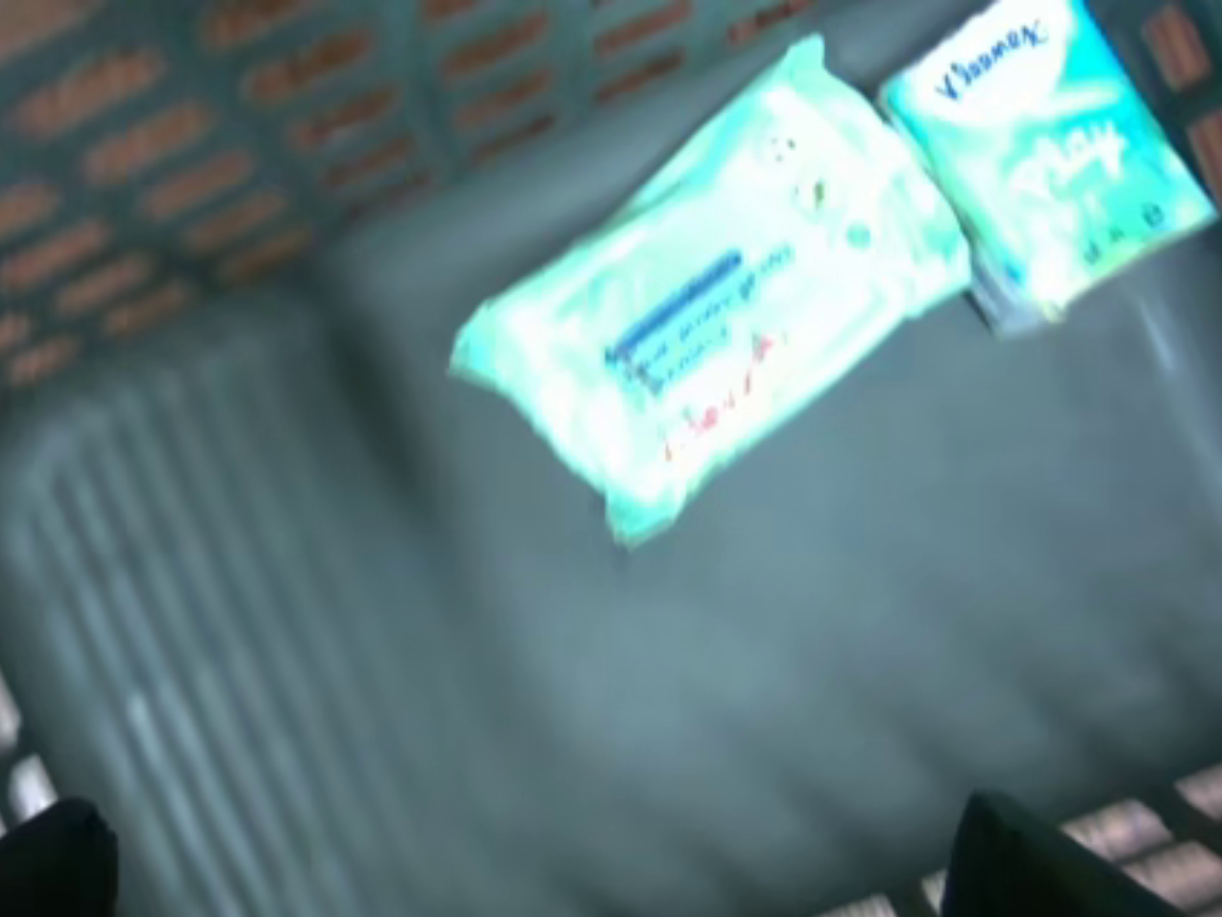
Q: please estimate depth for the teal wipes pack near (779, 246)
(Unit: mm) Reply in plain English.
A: In this image, the depth of the teal wipes pack near (779, 246) is roughly 247 mm.
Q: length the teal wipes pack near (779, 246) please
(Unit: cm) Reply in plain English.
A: The true length of the teal wipes pack near (779, 246), not its pixel size, is 12 cm.
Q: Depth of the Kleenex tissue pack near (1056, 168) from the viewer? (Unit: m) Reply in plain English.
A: The Kleenex tissue pack near (1056, 168) sits 0.24 m from the camera.
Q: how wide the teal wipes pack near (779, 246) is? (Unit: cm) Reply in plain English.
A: For the teal wipes pack near (779, 246), the width is 7 cm.
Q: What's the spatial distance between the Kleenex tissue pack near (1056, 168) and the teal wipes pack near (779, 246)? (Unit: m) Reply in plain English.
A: The segment joining the Kleenex tissue pack near (1056, 168) and the teal wipes pack near (779, 246) has a length of 0.07 m.
